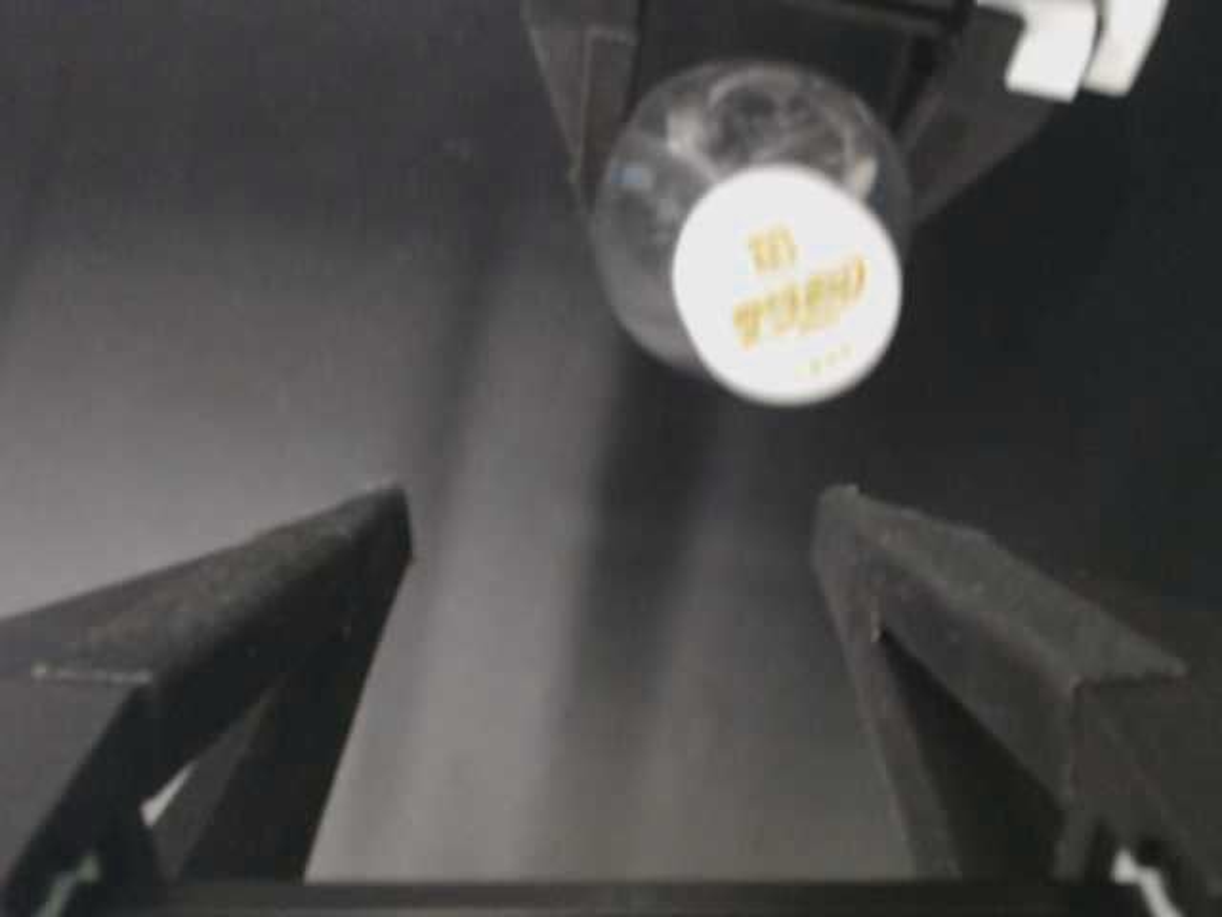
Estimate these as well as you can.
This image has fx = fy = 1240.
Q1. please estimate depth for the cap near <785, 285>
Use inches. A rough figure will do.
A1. Around 7 inches

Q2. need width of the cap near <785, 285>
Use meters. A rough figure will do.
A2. Around 0.03 meters

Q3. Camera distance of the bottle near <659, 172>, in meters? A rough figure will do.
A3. Around 0.24 meters

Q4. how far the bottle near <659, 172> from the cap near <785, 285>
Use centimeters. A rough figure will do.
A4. Around 7 centimeters

